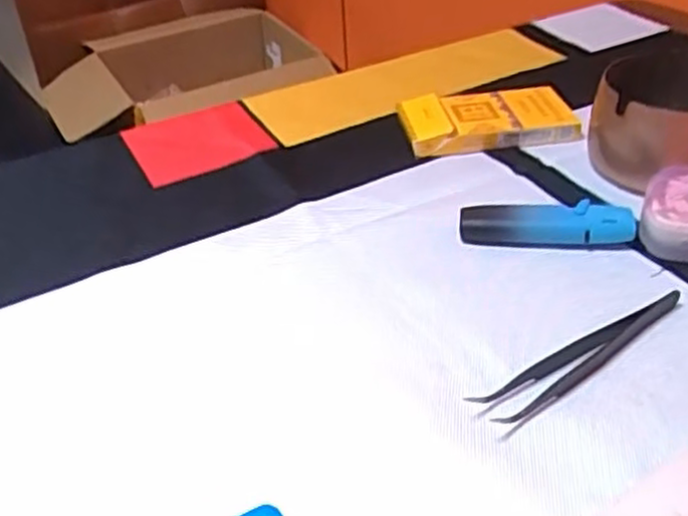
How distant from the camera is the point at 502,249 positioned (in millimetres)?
386

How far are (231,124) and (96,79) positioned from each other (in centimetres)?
73.7

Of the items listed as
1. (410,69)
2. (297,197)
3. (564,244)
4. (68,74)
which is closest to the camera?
(564,244)

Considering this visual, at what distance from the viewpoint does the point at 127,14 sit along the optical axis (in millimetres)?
1213

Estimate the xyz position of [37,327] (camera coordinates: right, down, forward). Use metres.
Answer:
(-0.157, 0.036, 0.388)

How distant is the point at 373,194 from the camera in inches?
17.26

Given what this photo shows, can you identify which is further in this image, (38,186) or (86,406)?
(38,186)

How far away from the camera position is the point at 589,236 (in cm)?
37.8

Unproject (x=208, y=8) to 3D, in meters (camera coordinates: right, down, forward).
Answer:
(-0.234, -0.431, 1.321)

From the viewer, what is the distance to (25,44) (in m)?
1.225

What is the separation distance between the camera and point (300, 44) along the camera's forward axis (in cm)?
119.3

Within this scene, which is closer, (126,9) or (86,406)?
(86,406)

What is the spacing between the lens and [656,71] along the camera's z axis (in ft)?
1.584

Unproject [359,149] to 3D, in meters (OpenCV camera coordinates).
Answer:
(0.009, -0.068, 0.483)

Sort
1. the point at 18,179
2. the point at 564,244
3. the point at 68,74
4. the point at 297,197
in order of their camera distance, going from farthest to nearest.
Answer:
the point at 68,74
the point at 18,179
the point at 297,197
the point at 564,244

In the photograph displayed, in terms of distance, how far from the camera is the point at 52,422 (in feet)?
1.332

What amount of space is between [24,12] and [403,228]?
1037mm

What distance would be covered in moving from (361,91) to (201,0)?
0.831 meters

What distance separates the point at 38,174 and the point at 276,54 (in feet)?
2.640

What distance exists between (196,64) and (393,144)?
0.829 m

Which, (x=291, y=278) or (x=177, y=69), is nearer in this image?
(x=291, y=278)

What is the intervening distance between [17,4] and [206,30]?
308 mm

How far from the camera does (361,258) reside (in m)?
0.389
